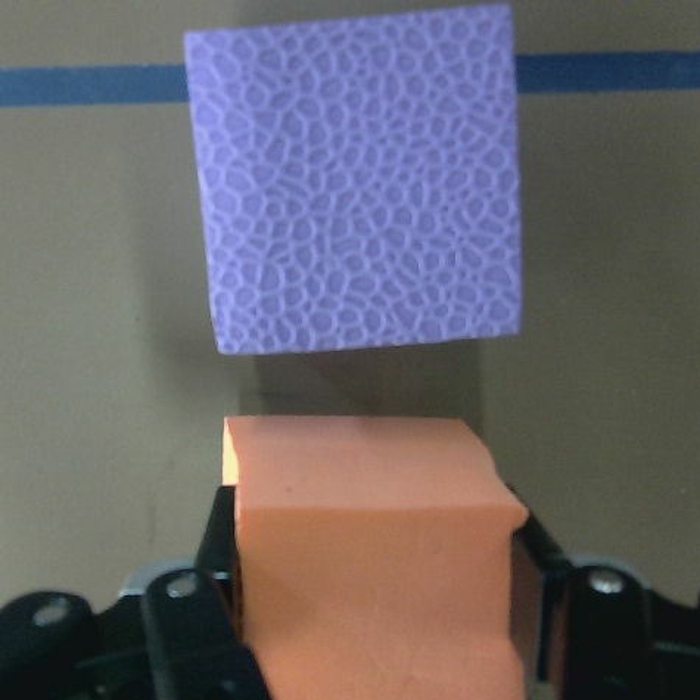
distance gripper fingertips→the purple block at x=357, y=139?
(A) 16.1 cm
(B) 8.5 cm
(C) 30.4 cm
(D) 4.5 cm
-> (B) 8.5 cm
